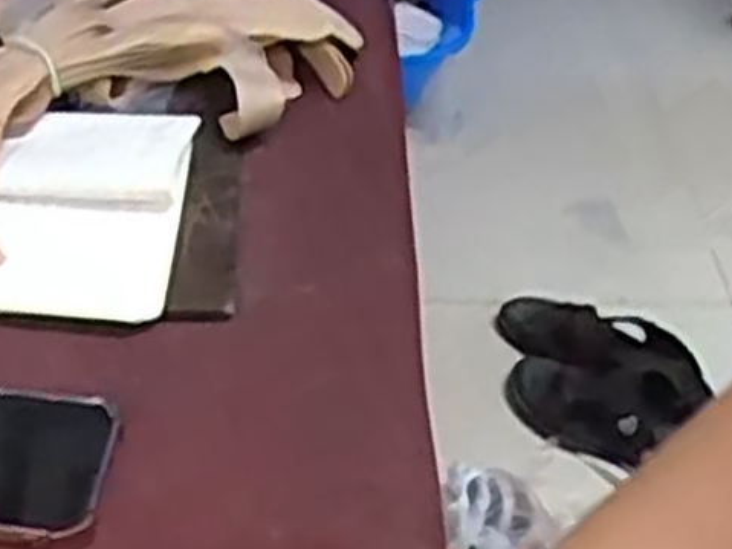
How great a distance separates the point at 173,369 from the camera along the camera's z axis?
0.523 meters

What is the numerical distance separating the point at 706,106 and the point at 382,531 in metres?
1.707

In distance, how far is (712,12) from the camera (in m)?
2.193

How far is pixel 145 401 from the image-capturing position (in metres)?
0.502

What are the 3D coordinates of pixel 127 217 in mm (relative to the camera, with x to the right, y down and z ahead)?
(-118, -28, 598)

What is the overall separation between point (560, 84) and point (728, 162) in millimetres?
271

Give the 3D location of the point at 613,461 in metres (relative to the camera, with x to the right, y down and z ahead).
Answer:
(0.262, 0.205, 1.373)

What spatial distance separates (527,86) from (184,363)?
4.910ft

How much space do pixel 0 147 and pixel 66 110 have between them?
47mm

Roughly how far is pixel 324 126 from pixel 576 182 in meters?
1.231

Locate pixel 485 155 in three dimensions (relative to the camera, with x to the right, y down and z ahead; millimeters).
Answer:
(162, -167, 1854)

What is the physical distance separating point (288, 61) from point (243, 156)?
0.311 feet

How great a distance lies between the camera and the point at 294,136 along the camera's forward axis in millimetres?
668

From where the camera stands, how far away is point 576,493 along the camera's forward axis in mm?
1387

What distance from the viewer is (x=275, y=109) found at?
25.96 inches

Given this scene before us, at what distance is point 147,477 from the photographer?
0.476 m

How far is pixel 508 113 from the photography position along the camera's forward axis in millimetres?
1915

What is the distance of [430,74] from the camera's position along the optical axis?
188.0cm
